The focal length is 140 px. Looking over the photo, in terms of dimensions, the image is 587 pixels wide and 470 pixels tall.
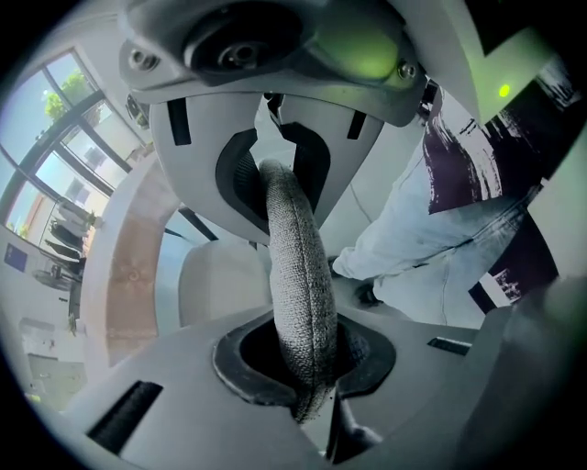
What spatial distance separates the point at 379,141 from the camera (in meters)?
1.233

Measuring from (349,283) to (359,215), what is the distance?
48.6cm

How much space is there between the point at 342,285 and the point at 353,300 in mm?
115

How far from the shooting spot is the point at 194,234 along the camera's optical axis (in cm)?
128.2

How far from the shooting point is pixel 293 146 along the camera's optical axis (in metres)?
1.416

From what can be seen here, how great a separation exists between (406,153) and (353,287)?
1.456 metres

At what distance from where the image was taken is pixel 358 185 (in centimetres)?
105.2

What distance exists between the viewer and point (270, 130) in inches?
66.59

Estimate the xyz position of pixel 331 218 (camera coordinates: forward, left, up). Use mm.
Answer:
(988, -248, 117)

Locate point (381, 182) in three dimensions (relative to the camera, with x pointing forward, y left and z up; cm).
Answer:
(102.7, -70.5, 44.6)

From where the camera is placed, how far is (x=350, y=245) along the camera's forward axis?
88.8 centimetres

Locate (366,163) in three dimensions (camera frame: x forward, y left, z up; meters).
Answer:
(1.133, -0.641, 0.663)

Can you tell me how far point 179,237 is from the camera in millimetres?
1292

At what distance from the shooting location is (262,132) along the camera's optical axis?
1707 millimetres

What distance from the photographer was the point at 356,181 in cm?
107.1
